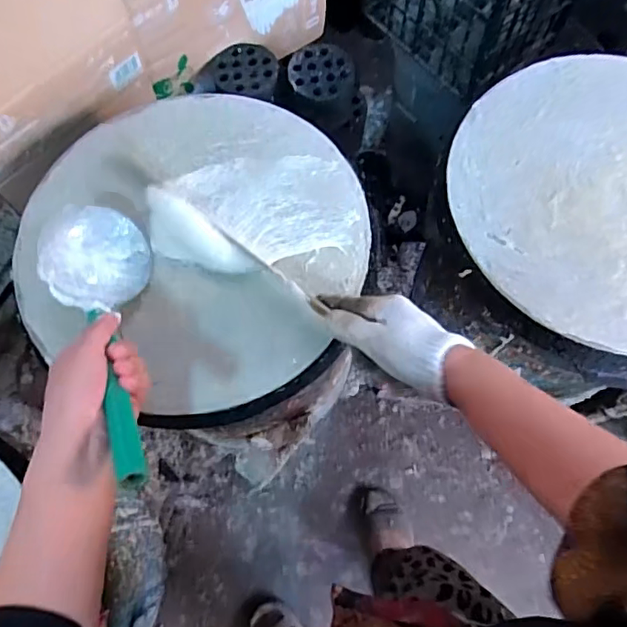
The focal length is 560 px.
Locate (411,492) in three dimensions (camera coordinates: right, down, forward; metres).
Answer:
(0.227, 0.414, 1.296)

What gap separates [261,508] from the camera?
1303 millimetres

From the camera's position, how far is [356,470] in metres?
1.32

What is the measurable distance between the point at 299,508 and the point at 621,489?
3.371 feet

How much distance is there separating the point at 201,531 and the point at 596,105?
1.14 m

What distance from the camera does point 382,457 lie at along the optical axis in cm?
132.1

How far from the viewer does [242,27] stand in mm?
852

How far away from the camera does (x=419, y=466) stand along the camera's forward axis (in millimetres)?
1310

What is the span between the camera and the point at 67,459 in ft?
1.25

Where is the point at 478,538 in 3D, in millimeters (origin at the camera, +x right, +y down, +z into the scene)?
(366, 499, 1242)

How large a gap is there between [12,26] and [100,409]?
1.450 feet

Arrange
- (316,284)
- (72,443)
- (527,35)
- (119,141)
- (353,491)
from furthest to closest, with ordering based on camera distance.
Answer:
(353,491)
(527,35)
(119,141)
(316,284)
(72,443)

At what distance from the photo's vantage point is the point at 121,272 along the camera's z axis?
22.60 inches

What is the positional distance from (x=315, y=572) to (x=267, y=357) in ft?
2.85

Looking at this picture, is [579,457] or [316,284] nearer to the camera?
[579,457]

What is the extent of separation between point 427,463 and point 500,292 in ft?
2.66

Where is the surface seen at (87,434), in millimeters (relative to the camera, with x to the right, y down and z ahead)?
(-160, 86, 396)

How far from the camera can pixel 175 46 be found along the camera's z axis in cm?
79.4

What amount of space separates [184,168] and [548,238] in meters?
0.41

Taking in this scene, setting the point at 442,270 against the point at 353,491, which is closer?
the point at 442,270

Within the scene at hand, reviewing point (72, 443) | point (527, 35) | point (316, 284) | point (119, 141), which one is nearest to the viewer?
point (72, 443)

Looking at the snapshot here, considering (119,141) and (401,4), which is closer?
(119,141)

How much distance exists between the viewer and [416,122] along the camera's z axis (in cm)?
141.2
